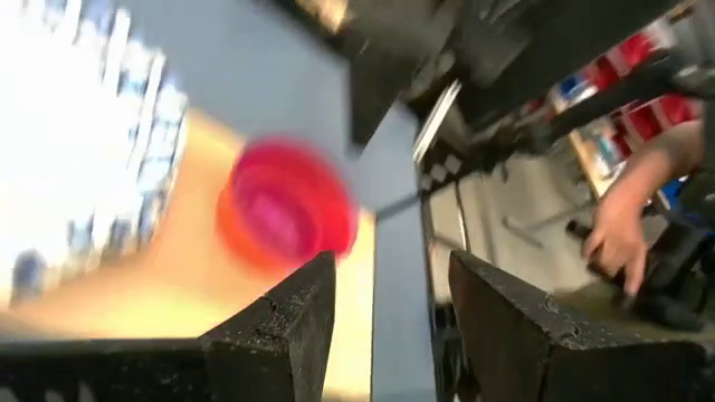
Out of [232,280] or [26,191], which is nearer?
[26,191]

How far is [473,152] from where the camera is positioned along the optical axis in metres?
0.864

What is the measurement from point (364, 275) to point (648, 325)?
1.371ft

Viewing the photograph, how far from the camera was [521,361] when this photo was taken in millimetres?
69

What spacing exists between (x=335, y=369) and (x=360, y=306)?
73 mm

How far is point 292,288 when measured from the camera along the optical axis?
7.9 centimetres

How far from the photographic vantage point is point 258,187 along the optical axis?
0.325 m

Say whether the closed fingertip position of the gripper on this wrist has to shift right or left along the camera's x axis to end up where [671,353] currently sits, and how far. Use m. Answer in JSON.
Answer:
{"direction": "right", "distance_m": 0.024}

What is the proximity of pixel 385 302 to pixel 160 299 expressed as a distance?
28.0 cm

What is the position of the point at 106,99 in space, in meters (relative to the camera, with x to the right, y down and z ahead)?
(-0.165, -0.069, 0.233)

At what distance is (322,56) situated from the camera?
2.123 ft

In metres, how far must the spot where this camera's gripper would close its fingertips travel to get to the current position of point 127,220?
0.156

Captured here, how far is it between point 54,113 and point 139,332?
0.471 feet

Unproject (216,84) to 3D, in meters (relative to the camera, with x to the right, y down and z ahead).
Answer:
(-0.173, -0.145, 0.431)

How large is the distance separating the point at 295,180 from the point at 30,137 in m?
0.188

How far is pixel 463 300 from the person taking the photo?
0.310ft

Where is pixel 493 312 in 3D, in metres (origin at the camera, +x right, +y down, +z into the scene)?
(0.029, 0.023, 0.079)

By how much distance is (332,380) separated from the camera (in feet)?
0.985

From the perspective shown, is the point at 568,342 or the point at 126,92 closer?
the point at 568,342

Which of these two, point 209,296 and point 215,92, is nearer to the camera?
point 209,296

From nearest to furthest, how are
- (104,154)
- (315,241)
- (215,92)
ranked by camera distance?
(104,154) → (315,241) → (215,92)

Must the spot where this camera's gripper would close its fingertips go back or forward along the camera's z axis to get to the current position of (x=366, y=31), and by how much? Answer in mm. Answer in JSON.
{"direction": "forward", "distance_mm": 83}

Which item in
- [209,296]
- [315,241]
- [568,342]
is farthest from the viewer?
[315,241]

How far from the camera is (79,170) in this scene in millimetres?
205

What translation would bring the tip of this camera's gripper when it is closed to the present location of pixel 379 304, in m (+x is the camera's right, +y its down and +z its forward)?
(0.013, 0.104, 0.342)

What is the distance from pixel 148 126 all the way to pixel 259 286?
15.0cm

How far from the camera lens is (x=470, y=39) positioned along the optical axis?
26.6cm
